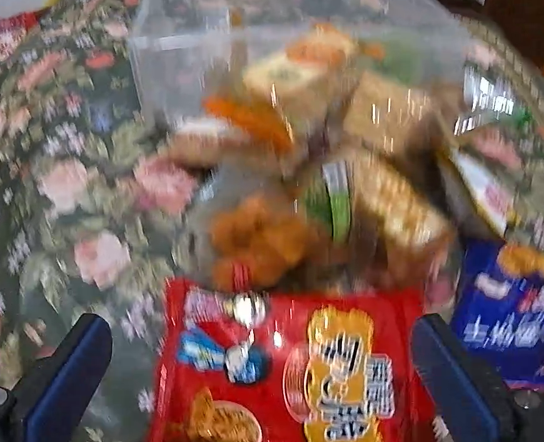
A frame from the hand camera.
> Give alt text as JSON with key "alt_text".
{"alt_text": "A gripper at a red packet, with other packaged items and a clear plastic container on a floral cloth"}
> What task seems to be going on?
The gripper seems to be picking up or placing a packet among other packaged items.
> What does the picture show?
Two dark gripper fingers are on either side of a red packet, with assorted packaged items and a clear plastic container behind it on a dark floral cloth.
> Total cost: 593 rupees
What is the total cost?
The total cost is 593 rupees.
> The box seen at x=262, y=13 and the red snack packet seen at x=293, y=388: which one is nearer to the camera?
red snack packet
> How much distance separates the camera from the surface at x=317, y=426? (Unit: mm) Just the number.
127
